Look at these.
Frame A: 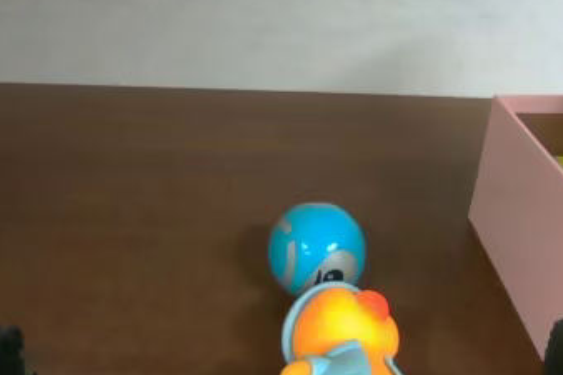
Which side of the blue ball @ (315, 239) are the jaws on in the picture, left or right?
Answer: left
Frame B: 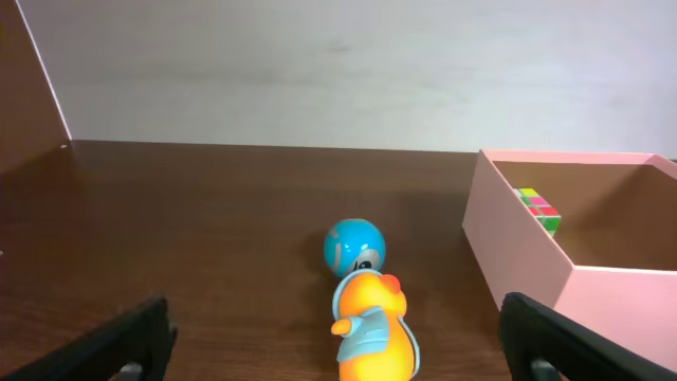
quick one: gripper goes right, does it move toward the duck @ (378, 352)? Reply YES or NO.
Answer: YES
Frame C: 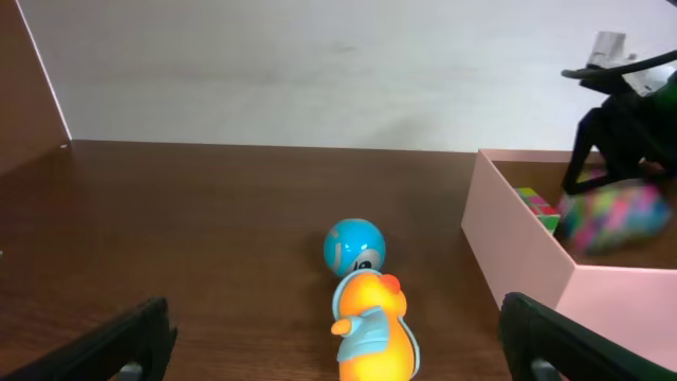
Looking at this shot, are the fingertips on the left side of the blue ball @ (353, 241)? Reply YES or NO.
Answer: YES
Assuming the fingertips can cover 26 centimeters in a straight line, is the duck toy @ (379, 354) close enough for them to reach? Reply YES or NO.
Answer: YES
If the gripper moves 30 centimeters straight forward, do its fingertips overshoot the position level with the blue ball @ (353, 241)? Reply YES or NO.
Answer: YES
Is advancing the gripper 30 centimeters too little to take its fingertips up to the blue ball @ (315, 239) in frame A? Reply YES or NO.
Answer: NO
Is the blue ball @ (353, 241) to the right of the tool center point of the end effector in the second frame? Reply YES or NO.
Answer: YES
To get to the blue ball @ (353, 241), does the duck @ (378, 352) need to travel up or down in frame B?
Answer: up
